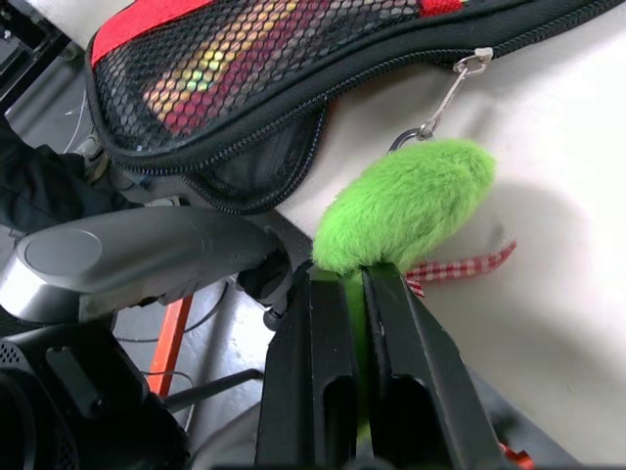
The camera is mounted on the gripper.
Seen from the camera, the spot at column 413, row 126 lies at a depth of 14.1 cm.
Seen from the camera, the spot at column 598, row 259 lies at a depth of 11.4 cm.
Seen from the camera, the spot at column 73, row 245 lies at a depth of 30.2 cm.
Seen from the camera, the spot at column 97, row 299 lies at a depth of 29.9 cm.
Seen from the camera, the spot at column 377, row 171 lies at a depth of 9.2 cm.
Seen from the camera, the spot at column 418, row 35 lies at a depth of 13.3 cm.
